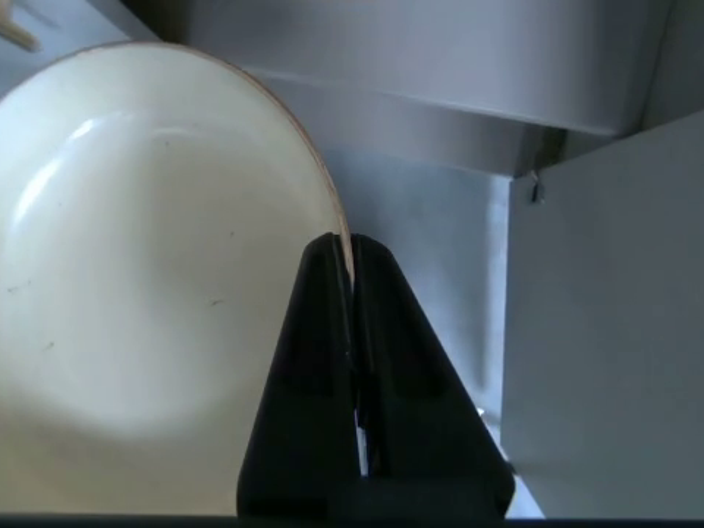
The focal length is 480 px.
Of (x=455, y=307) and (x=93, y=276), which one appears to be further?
(x=455, y=307)

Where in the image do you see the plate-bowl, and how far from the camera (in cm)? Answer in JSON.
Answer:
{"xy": [122, 264], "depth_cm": 16.2}

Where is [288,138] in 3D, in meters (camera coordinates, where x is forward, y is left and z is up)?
(0.138, 0.019, 0.037)

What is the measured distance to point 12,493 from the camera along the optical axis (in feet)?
0.45

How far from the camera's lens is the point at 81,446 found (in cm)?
15.2

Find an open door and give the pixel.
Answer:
(665, 294)

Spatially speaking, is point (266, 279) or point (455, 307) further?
point (455, 307)

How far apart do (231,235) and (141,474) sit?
8.4 cm

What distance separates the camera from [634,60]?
39.7cm

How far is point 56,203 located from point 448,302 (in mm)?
758

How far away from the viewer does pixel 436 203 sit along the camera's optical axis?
0.82 meters

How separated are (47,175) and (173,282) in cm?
5.8

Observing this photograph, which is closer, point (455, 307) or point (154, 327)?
point (154, 327)

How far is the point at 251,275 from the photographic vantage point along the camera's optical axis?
0.510ft

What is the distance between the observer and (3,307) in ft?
0.51

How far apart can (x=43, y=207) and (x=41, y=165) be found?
1.5 cm

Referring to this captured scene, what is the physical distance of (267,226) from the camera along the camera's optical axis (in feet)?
0.50

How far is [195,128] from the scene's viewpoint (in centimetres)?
15.1

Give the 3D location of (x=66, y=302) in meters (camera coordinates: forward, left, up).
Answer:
(0.160, 0.101, -0.014)
